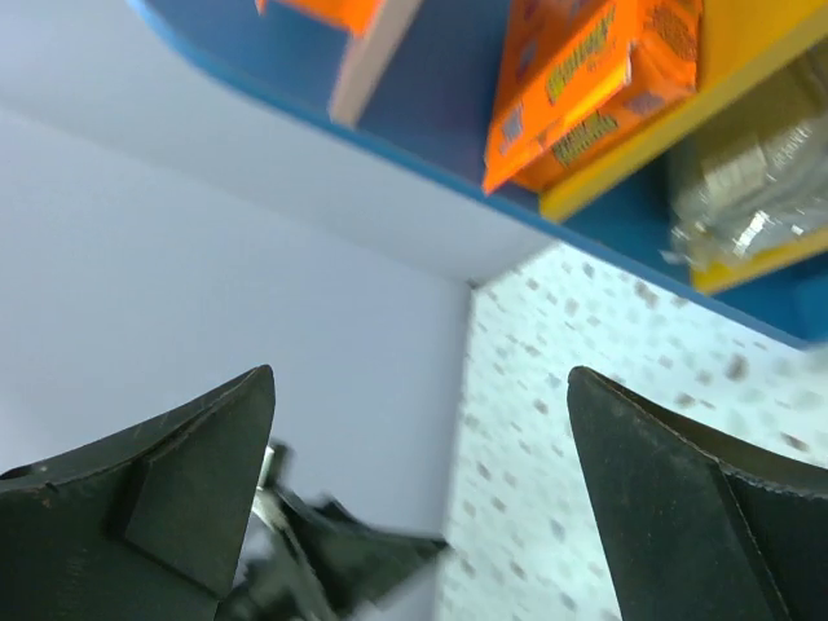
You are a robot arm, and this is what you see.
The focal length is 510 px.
lateral gap to the orange pack located at 590,67	Right by 71 mm
fingertips → the yellow board located at 752,38	187 mm
